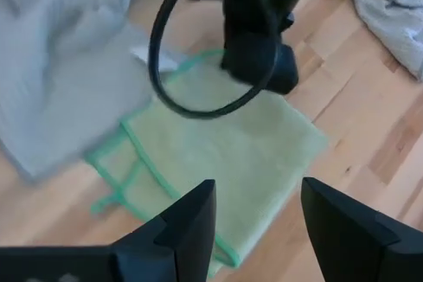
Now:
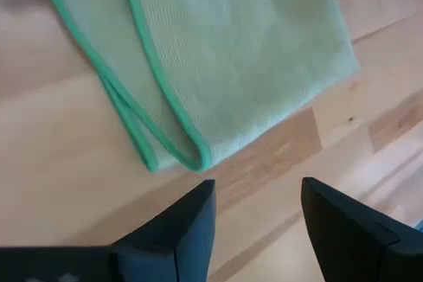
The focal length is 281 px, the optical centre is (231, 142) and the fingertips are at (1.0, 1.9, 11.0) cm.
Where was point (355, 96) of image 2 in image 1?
[344, 150]
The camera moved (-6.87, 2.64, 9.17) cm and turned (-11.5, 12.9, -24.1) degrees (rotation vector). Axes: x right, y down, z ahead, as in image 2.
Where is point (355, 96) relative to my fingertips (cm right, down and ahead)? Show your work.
Same point in image 1: (344, 150)
Lens distortion: small
Without the rotation = (344, 150) rotated by (11.5, -12.9, 24.1) degrees = (276, 126)
Shift in x = 276 - 355 = -79 px
Pixels from centre = 276 - 231 = 45 px
Depth = (focal length * move right - pixels from centre * move ahead) / shift = (281 * (-6.87) - 45 * 9.17) / (-79) = (-1930.47 - 412.65) / (-79) = -2343.12 / (-79) = 29.7 cm
Right of the camera = (x - centre x) * depth / focal length = (355 - 231) * 29.7 / 281 = 13.1 cm
Down from the camera = (y - centre y) * depth / focal length = (96 - 142) * 29.7 / 281 = -4.9 cm
Offset = (right, down, depth) - fingertips = (13.1, -4.9, 29.7) - (1.0, 1.9, 11.0) = (12.1, -6.8, 18.7) cm
Between the fingers? no
